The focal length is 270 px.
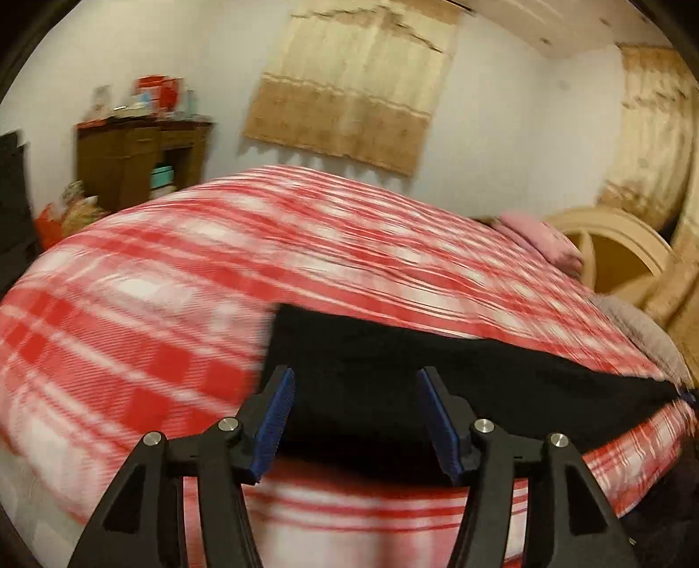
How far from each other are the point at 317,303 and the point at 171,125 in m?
1.885

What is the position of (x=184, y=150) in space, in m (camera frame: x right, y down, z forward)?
(-1.259, -1.043, 1.619)

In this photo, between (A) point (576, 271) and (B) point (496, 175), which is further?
(B) point (496, 175)

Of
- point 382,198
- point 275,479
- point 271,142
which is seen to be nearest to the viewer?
point 275,479

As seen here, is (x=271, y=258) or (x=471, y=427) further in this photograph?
(x=271, y=258)

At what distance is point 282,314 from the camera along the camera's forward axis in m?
0.213

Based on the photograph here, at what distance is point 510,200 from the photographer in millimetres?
2146

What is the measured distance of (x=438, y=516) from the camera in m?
0.104

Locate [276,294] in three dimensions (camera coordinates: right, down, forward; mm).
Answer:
(-69, 10, 252)

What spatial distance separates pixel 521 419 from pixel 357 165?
86.96 inches

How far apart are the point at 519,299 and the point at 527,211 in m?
1.871

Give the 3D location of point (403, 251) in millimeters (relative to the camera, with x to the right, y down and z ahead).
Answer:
(101, -62, 506)

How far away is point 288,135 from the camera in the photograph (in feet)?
6.247

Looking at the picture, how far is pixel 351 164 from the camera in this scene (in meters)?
2.094

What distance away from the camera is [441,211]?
1.361 m

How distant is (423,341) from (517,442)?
171 millimetres

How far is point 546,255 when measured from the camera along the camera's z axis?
111.9cm

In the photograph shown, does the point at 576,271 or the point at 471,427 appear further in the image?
the point at 576,271

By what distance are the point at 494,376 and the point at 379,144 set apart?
211.6 centimetres

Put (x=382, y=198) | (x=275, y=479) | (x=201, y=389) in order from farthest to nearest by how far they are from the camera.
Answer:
1. (x=382, y=198)
2. (x=201, y=389)
3. (x=275, y=479)

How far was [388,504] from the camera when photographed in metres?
0.109

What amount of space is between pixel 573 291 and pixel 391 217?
789 millimetres

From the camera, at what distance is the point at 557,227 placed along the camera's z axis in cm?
145.8
